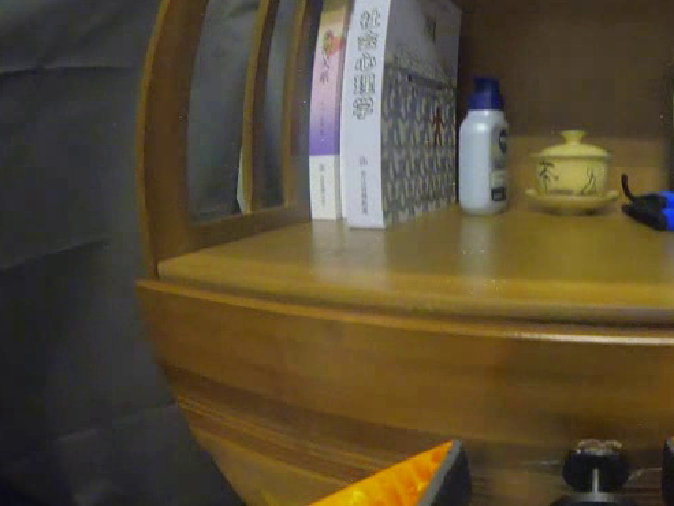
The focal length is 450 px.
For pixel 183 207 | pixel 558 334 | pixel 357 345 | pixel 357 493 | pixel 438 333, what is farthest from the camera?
pixel 183 207

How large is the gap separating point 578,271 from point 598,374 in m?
0.070

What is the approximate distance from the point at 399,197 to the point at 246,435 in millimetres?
232

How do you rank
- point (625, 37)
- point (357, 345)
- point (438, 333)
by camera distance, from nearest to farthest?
point (438, 333) → point (357, 345) → point (625, 37)

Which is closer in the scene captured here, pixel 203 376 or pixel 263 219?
pixel 203 376

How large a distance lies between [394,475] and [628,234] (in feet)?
0.794

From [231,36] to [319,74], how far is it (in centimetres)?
67.5

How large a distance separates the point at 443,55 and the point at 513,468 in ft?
1.361

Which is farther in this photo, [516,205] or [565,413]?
[516,205]

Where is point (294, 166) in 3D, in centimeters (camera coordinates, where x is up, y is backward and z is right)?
(8.6, -39.9, -4.3)

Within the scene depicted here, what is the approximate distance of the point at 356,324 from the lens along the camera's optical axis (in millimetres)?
182

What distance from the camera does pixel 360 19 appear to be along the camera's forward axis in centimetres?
31.6

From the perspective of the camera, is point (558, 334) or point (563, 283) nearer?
point (558, 334)

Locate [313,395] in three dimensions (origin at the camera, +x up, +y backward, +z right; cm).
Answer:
(-7.5, -20.7, -1.6)

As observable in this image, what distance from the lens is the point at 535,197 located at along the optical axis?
36.5cm

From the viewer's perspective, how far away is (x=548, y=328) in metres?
0.144

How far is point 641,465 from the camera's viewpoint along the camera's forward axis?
128 millimetres

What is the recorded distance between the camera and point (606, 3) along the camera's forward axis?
37.0 centimetres

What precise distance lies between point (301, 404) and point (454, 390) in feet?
0.279

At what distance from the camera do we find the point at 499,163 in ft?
1.202

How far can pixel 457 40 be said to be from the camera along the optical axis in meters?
0.429

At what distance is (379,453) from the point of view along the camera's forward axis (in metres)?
0.195

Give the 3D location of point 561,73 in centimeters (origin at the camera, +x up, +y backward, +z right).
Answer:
(23.7, -41.9, 22.8)
